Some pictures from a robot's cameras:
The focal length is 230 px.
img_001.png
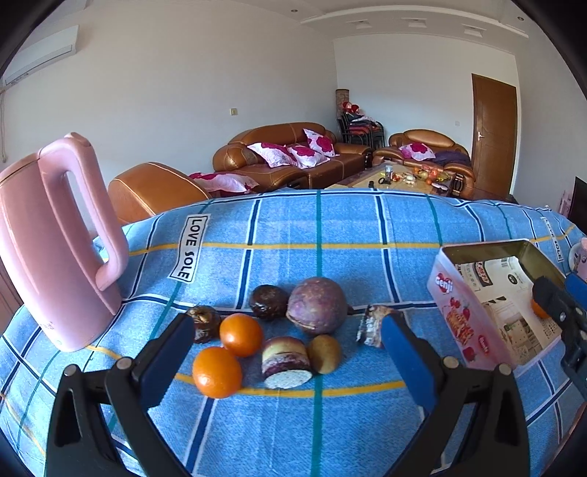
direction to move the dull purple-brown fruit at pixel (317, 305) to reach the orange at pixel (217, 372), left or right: left
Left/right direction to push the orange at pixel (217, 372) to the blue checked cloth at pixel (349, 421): right.
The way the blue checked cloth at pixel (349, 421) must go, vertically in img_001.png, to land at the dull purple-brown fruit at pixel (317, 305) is up.
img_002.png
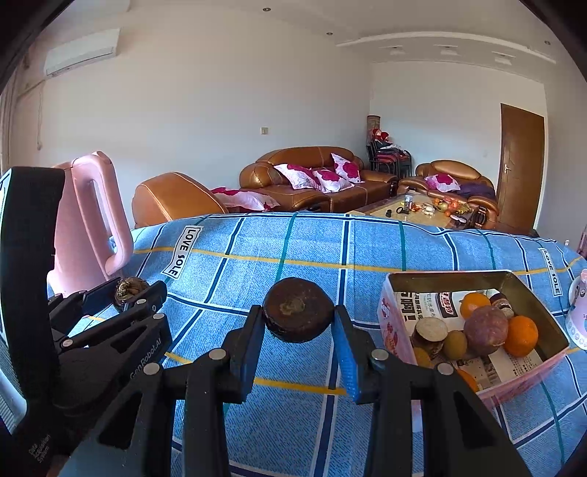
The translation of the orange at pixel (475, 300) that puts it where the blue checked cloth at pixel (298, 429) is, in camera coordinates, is 19.4 centimetres to the left, 7.2 centimetres down and 6.1 centimetres back.
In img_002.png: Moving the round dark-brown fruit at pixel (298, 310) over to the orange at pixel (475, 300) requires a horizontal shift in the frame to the right.
